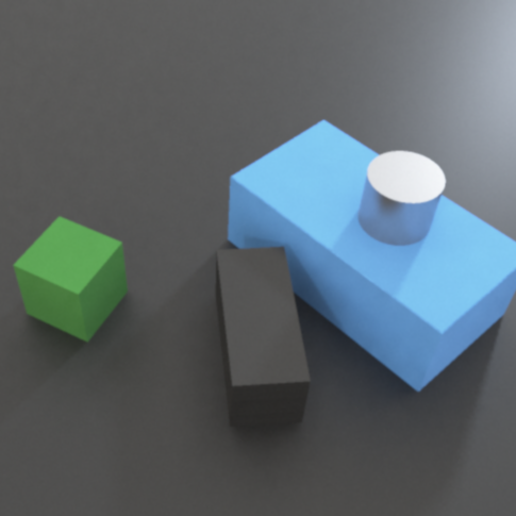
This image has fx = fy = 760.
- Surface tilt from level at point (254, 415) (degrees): 90°
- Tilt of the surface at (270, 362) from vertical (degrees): 90°
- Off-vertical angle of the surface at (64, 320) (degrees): 0°
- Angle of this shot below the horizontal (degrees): 48°
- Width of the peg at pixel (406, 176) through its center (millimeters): 33 mm
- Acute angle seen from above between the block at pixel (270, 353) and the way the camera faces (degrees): 11°
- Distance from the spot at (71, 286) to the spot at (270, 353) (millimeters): 92 mm
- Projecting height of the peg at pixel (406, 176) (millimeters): 26 mm
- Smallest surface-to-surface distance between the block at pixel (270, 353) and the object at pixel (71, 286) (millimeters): 44 mm
